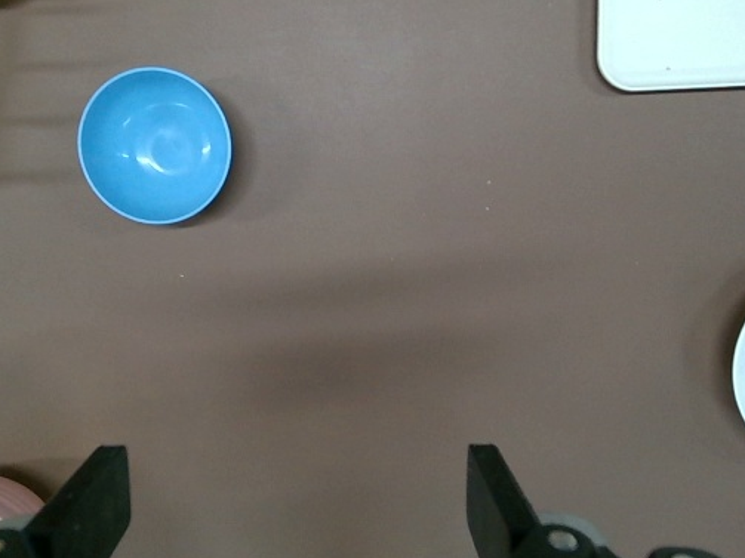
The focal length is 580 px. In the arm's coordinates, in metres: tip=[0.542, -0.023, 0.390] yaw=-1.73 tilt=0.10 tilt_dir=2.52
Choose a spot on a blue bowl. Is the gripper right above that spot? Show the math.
Blue bowl: at (156, 148)
Going straight down, the gripper lands at: (344, 232)
Offset right in the picture ≈ -0.173 m
Offset up in the picture ≈ 0.082 m
Picture right, in the arm's axes = (cos(yaw), sin(yaw)) = (cos(-1.73), sin(-1.73)) = (-0.159, -0.987)
Picture up, in the arm's axes = (-sin(yaw), cos(yaw)) = (0.987, -0.159)
Move = offset right × picture right + offset up × picture up = -0.173 × (-0.159, -0.987) + 0.082 × (0.987, -0.159) = (0.108, 0.158) m
Target = tip + move = (0.542, -0.023) + (0.108, 0.158) = (0.650, 0.135) m
Distance to move = √(0.108² + 0.158²) = 0.191 m
Lined up (within 0.02 m)? 0.191 ≥ 0.02, so no
